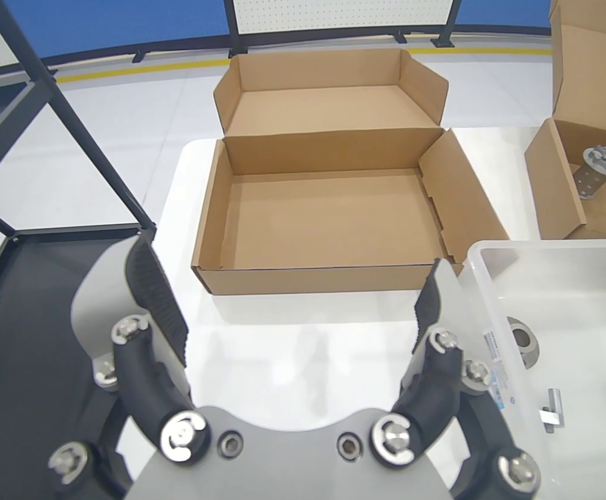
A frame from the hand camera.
Tell me if the surface at (413, 226) is farther away than the surface at (553, 404). Yes
Camera-to-surface at (226, 176) range, in cm? Roughly is fine. Just the number. 38
distance camera the surface at (526, 404)
Measure in cm. Roughly is fine. Just the number. 20
does the surface at (380, 129) sit further than 60 centimetres away from the lens No
Find the distance between the surface at (526, 404) and the surface at (574, 70). Measure in cm. Roughly is fine. Just the number. 51
Quick one: depth of the surface at (397, 176), in cm? Roughly is fine. Just the number. 43
Depth of the surface at (574, 70) from the viewer, in cm? Roughly is fine. Just the number. 42
